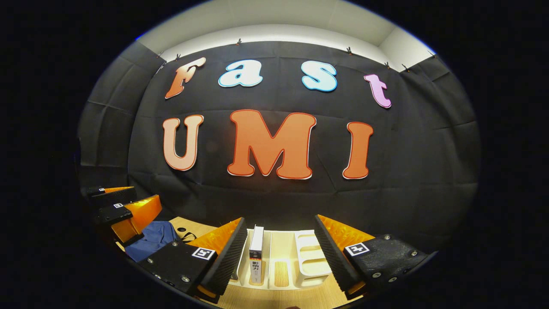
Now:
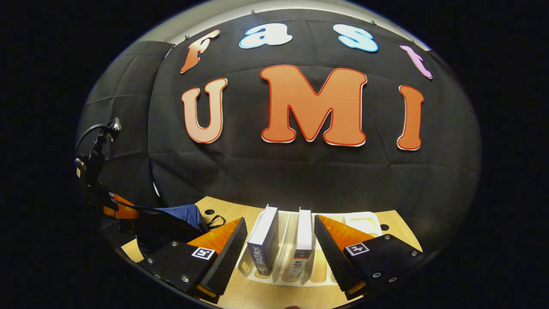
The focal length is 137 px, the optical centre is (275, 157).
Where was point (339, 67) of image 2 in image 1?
[294, 111]
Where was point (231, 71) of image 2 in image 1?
[207, 108]
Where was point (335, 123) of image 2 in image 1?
[286, 161]
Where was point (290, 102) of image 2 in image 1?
[251, 143]
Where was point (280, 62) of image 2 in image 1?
[247, 105]
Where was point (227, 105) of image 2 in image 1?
[201, 140]
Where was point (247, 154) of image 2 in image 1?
[215, 183]
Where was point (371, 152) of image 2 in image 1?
[318, 183]
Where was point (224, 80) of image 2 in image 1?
[201, 117]
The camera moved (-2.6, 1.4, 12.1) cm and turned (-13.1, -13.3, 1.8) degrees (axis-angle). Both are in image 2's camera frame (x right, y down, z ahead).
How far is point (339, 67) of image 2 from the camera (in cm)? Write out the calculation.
Same point in image 1: (294, 111)
Lens distortion: too large to triangulate
Estimated depth ≈ 33.7 cm
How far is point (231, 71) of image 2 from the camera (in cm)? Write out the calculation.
Same point in image 1: (207, 108)
Lens distortion: too large to triangulate
Estimated depth ≈ 43.4 cm
